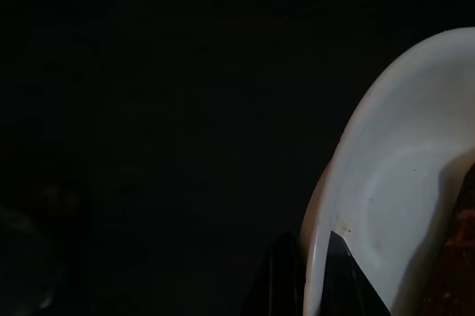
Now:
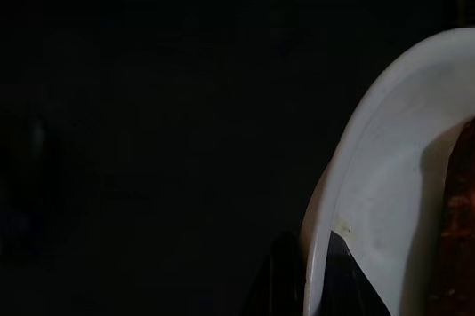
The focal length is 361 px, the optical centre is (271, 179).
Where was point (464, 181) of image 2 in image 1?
moved
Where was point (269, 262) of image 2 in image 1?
on the gripper
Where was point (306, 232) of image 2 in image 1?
on the gripper
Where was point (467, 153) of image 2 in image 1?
moved
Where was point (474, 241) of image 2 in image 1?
moved
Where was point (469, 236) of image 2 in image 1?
moved
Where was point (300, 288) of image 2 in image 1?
on the gripper
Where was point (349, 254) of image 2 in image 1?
on the gripper
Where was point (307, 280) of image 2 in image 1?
on the gripper
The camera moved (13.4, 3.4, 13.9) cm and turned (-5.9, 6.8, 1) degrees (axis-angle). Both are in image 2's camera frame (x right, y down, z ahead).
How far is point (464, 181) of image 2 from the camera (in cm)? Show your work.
In image 1: it moved, so can't triangulate
Estimated depth ≈ 12.6 cm
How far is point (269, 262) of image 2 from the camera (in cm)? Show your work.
In image 1: it moves with the camera, so can't triangulate
Estimated depth ≈ 8.0 cm
